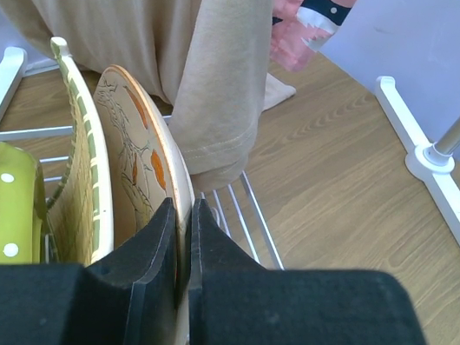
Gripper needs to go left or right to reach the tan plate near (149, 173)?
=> left
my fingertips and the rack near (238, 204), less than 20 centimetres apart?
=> no
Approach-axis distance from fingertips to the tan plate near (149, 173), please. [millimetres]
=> 24 millimetres
